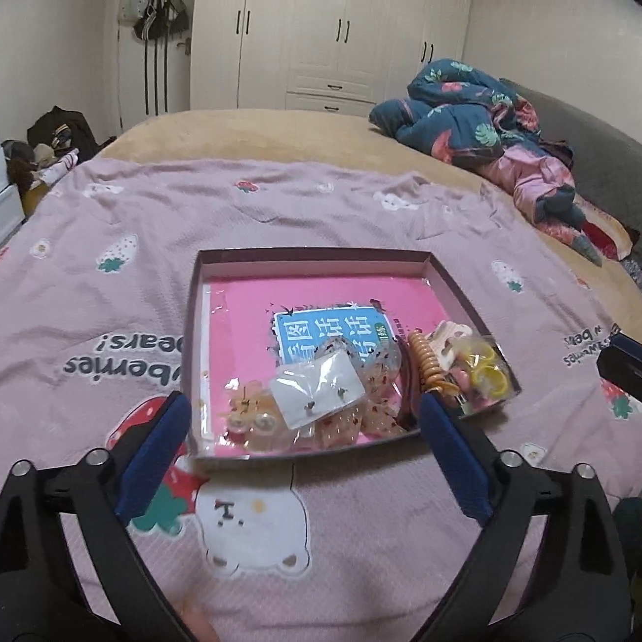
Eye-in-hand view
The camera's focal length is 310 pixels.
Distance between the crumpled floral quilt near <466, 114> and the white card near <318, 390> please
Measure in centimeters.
Around 125.7 centimeters, point to point.
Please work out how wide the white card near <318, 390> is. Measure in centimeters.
Just about 4.2 centimeters.
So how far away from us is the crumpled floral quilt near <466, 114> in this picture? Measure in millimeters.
Maybe 882 millimeters.
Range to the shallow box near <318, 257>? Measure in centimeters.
About 35.9 centimeters from the camera.
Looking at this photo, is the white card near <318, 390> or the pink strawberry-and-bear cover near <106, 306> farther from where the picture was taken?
The pink strawberry-and-bear cover is the more distant one.
